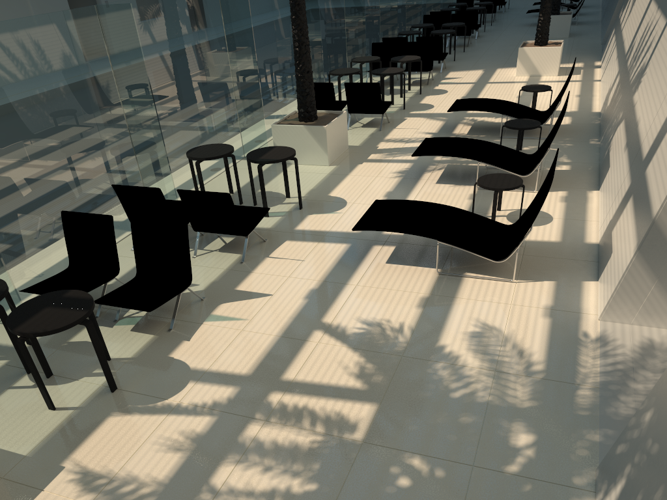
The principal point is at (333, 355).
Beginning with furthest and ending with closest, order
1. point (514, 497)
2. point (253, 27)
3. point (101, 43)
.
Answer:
point (253, 27)
point (101, 43)
point (514, 497)

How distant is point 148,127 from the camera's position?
7.33m

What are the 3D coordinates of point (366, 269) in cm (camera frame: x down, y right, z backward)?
(-99, 38, -652)

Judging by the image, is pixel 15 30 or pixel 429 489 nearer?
pixel 429 489

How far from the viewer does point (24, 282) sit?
6331 millimetres

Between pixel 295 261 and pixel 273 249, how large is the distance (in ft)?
1.53

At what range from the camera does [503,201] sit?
785 centimetres

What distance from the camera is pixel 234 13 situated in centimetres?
891

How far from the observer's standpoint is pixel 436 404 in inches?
180

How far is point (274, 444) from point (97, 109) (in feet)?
16.8

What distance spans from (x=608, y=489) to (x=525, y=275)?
3155 millimetres

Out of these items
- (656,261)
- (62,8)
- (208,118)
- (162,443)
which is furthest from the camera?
(62,8)

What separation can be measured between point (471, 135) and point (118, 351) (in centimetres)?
788

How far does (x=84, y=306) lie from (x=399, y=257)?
356 cm

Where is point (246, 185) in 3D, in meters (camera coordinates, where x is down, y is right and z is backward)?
(-2.72, -1.39, -9.09)

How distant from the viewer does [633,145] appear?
261 inches

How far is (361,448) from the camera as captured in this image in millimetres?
4236

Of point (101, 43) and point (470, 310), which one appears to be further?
point (101, 43)

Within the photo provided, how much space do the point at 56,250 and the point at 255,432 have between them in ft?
12.8

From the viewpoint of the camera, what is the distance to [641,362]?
190 inches

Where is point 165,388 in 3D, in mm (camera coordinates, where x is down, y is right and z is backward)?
(287, -1478, -4985)

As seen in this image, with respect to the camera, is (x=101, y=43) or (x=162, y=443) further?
(x=101, y=43)

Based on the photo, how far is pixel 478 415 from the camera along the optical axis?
4.44 meters
